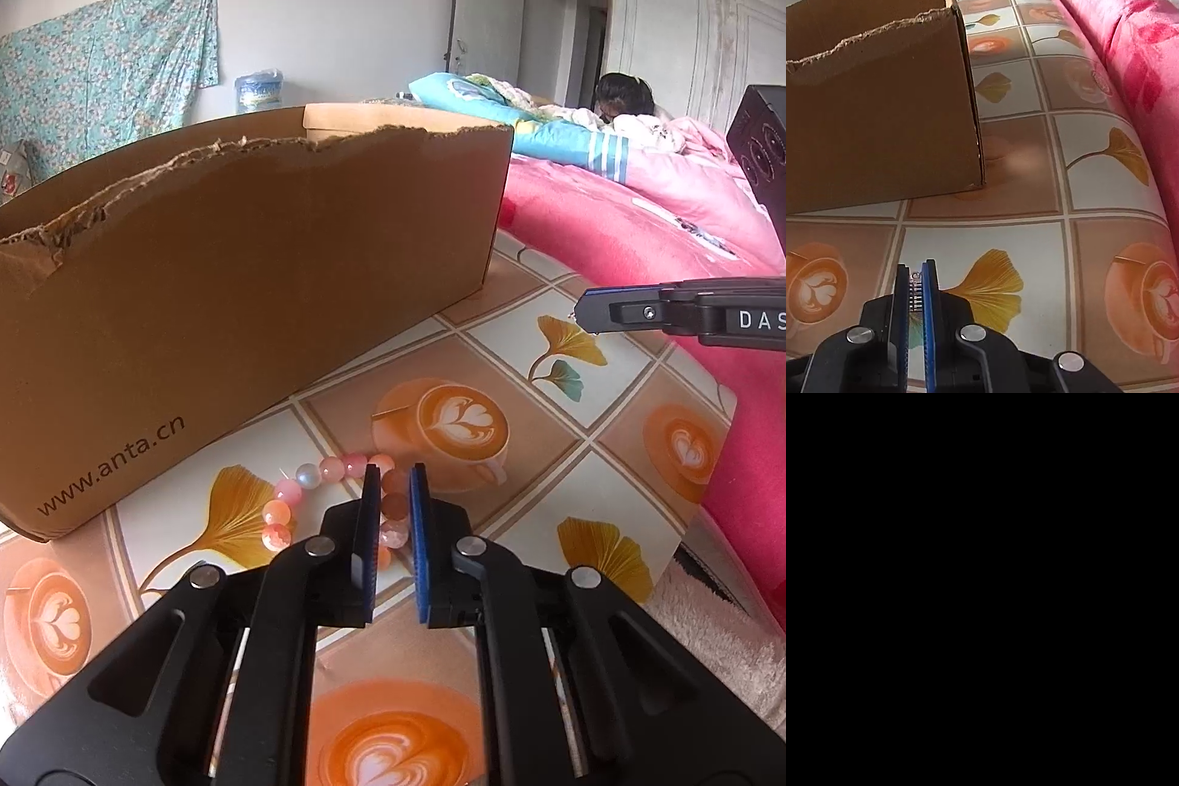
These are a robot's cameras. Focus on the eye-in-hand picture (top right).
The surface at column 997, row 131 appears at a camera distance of 23.5 centimeters.
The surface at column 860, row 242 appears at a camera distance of 18.3 centimeters.
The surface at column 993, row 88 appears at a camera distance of 27.5 centimeters.
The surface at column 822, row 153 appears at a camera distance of 16.1 centimeters.
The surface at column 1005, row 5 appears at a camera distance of 43.8 centimeters.
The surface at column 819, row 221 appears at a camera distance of 19.6 centimeters.
